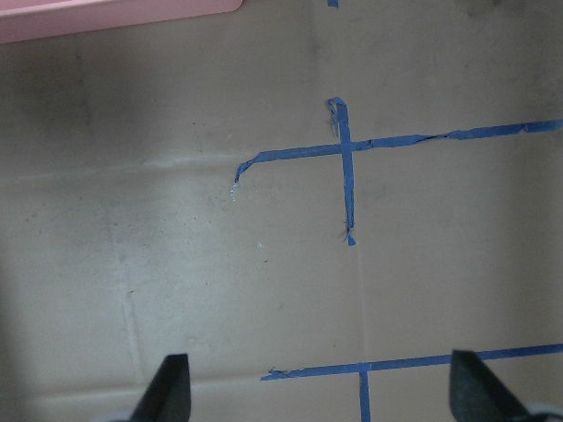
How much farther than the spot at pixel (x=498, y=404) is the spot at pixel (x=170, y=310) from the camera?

355 mm

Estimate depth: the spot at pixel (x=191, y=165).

438 mm

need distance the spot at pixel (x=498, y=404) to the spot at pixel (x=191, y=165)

372 mm

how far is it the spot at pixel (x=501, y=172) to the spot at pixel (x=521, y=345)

194 mm

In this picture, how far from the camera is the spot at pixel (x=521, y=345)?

466 mm

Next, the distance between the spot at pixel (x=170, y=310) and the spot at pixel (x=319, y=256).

172 mm

